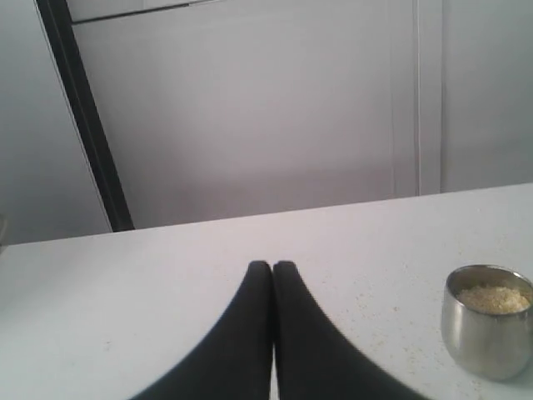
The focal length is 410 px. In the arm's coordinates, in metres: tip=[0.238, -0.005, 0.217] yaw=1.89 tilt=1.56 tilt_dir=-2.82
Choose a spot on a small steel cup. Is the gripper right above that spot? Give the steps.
Small steel cup: at (491, 345)
Going straight down, the gripper lands: below the picture
Error right in the picture ≈ 0.155 m
Error up in the picture ≈ 0.150 m
Picture right, in the arm's axes = (cos(yaw), sin(yaw)) = (cos(1.89), sin(1.89)) = (-0.314, 0.949)
Picture up, in the arm's axes = (-sin(yaw), cos(yaw)) = (-0.949, -0.314)
Move = error right · picture right + error up · picture up = 0.155 · (-0.314, 0.949) + 0.150 · (-0.949, -0.314) = (-0.191, 0.100) m
Goal = tip + move = (0.238, -0.005) + (-0.191, 0.100) = (0.047, 0.095) m
Length of the move = √((-0.191)² + 0.100²) = 0.216 m
Lined up (within 0.02 m)? 0.216 ≥ 0.02, so no
